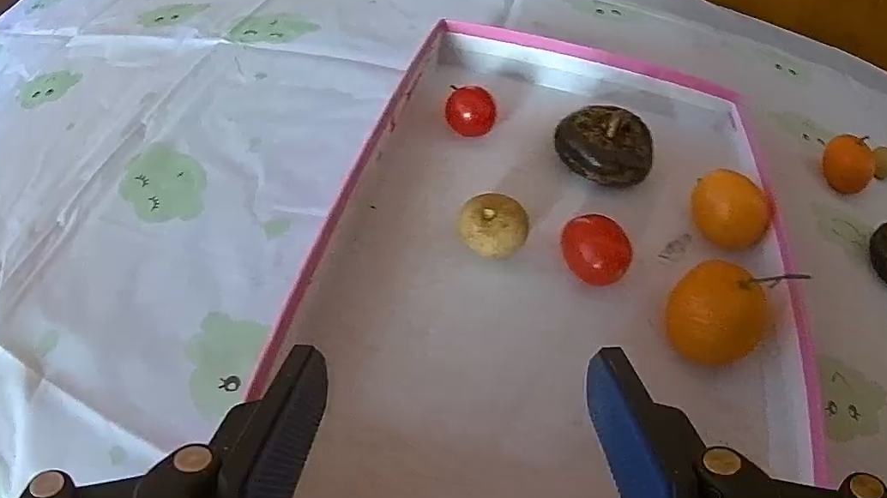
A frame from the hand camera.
Does the width of the red fruit @ (594, 246) exceed 6.7 cm?
=> No.
Of the two, the orange @ (718, 308) and the beige fruit @ (494, 223), which one is farther back?
=> I think the beige fruit.
The orange @ (718, 308) is how far from the red fruit @ (594, 246)?
=> roughly 5.4 cm
For the beige fruit @ (494, 223), is its width over 6.7 cm?
=> No.
